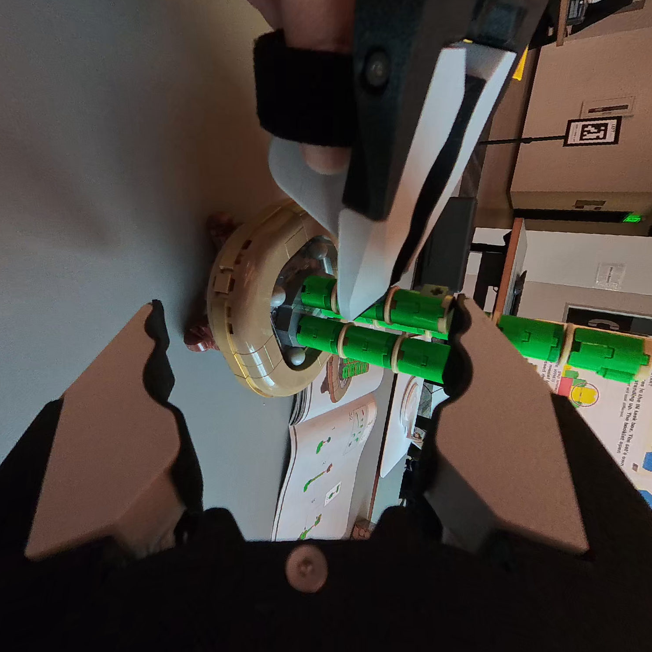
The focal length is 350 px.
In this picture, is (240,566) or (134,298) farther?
(134,298)

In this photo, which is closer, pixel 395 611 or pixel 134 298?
pixel 395 611

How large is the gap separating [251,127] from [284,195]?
4.5 centimetres

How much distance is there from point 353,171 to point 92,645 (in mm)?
104

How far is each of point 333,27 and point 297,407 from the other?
0.809 feet

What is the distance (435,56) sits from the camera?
74mm

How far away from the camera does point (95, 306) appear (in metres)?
0.140

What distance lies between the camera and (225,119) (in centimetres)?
17.7

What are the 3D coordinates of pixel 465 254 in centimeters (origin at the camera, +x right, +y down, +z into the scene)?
(19.2, -9.9, 49.5)

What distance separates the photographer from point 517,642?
4.5cm

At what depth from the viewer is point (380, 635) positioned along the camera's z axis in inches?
1.75

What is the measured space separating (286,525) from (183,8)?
1.187 feet

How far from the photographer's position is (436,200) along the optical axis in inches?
5.26

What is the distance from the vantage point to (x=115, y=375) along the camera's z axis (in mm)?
89

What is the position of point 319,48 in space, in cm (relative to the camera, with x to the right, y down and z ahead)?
(-0.2, -6.8, 8.6)

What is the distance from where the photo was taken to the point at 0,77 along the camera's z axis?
0.336ft

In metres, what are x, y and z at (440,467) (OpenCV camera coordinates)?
(0.022, 0.028, 0.070)

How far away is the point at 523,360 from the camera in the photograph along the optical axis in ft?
0.320

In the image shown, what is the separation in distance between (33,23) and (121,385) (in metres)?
0.119
